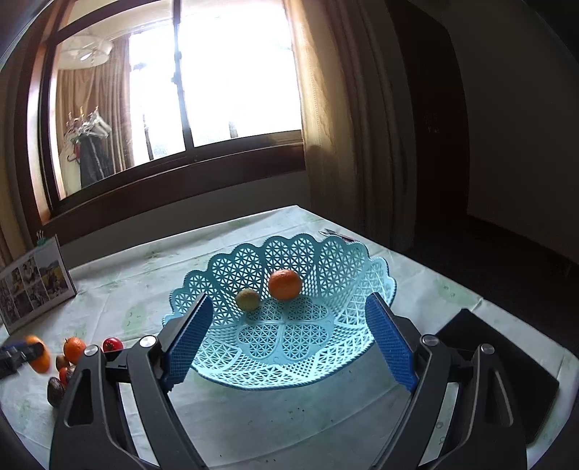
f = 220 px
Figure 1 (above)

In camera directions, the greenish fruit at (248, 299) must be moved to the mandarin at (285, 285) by 4.1 cm to the right, 1.6 cm up and 0.5 cm forward.
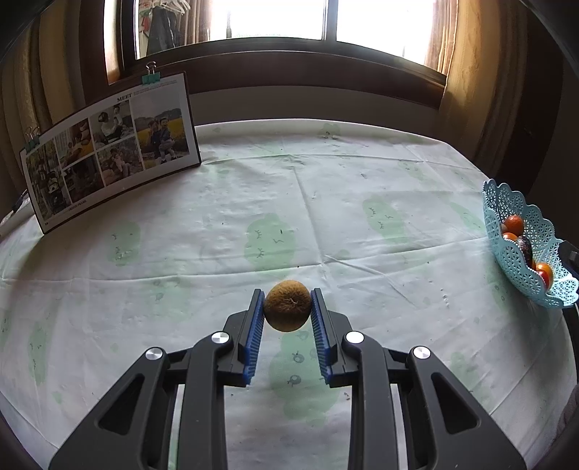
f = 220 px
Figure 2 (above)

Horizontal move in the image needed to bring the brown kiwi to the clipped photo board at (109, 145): left.
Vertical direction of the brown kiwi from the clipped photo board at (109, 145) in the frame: down
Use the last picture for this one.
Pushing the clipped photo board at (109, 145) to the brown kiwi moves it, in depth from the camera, closer
